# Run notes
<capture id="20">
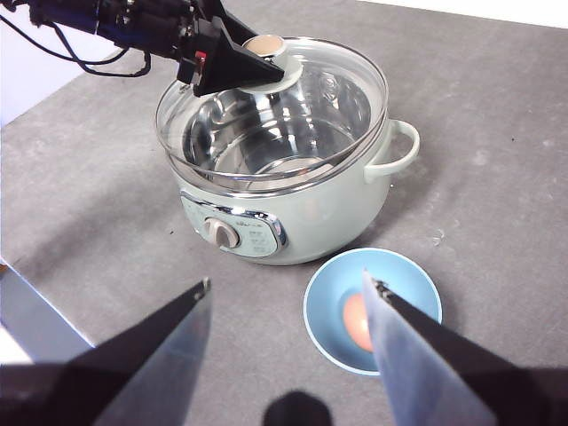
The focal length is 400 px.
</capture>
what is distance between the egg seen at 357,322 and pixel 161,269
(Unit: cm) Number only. 24.9
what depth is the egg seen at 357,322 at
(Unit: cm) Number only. 37.0
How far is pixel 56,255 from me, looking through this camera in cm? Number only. 52.8
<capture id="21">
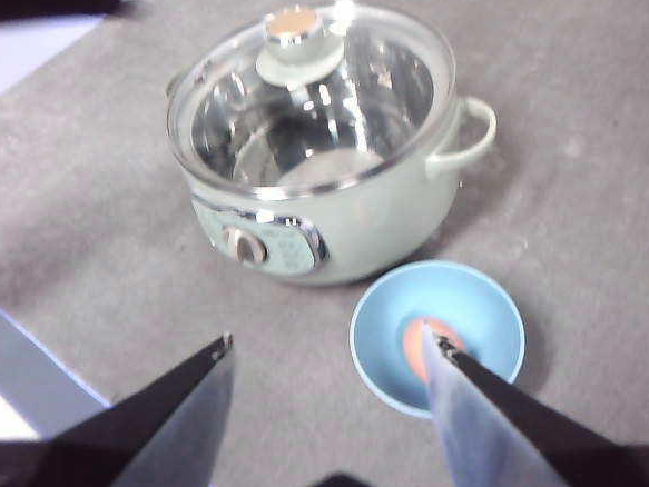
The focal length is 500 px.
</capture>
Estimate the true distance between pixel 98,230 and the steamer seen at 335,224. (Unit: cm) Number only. 31.9
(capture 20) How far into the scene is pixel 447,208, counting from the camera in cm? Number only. 47.4
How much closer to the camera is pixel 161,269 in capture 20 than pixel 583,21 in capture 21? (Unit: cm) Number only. 12.5
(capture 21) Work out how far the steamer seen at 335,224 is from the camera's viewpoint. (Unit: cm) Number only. 36.5
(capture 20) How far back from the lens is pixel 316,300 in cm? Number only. 38.0
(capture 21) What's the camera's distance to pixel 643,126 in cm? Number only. 49.6
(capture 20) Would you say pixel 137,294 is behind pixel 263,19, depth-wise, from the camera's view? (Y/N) N
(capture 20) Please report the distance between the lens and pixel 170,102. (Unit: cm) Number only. 44.5
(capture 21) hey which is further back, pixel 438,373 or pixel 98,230 pixel 98,230
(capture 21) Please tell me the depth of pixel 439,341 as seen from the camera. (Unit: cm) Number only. 12.2
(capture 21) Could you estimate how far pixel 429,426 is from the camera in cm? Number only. 36.8
